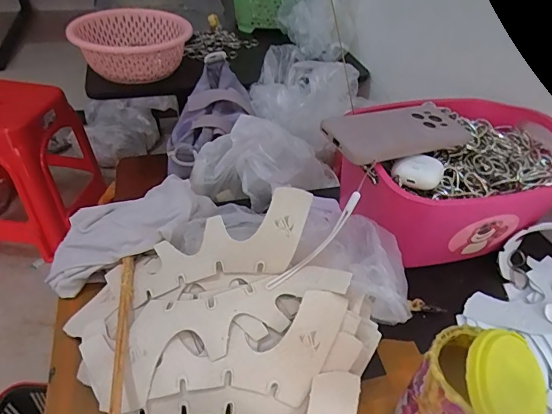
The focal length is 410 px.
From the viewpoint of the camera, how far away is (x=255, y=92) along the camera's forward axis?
0.811 meters

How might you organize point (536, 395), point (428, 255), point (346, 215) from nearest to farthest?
point (536, 395) < point (346, 215) < point (428, 255)

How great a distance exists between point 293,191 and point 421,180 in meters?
0.132

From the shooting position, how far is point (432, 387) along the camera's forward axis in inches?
10.50

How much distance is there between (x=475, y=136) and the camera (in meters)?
0.496

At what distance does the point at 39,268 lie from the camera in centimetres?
138.3

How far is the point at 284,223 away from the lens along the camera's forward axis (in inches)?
15.43

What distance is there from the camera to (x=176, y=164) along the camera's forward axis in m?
0.586

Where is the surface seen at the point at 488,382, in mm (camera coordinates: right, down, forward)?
(123, 102, 239)

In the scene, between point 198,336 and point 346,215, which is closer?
point 198,336

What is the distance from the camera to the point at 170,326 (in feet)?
1.185

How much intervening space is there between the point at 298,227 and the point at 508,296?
0.267 metres

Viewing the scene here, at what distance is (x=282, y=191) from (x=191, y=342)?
0.533 feet

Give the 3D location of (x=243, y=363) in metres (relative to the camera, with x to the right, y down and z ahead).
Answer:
(-0.027, 0.132, 0.346)

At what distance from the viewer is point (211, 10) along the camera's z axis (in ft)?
3.536

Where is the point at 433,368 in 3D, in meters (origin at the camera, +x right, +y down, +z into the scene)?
(0.102, 0.105, 0.267)

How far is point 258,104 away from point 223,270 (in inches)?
18.37

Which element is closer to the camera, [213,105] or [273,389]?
[273,389]

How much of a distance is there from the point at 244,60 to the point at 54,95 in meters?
0.629

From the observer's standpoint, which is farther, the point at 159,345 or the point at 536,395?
the point at 159,345

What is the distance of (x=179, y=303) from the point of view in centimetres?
38.1

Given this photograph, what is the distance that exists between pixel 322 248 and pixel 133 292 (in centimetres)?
18.9

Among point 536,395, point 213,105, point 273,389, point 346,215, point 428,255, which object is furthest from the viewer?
point 213,105
